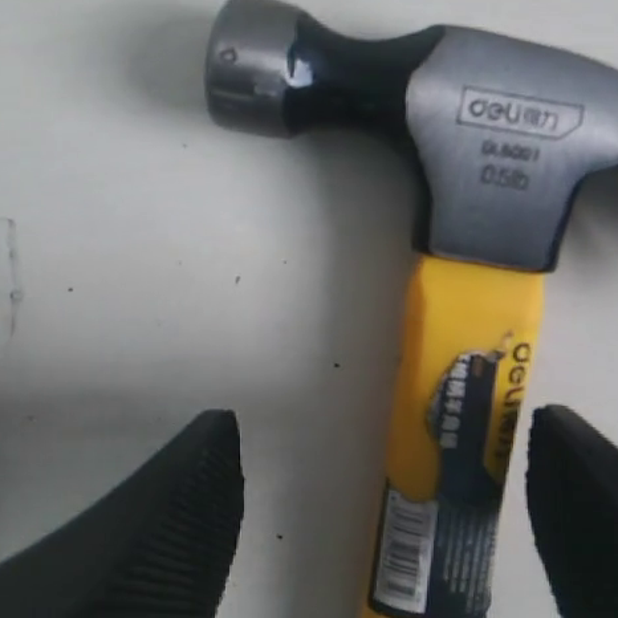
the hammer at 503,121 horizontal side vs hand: Right
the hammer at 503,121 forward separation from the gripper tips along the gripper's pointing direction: 0.4 inches
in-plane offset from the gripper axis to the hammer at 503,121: 0.8 inches to the right / 2.3 inches up
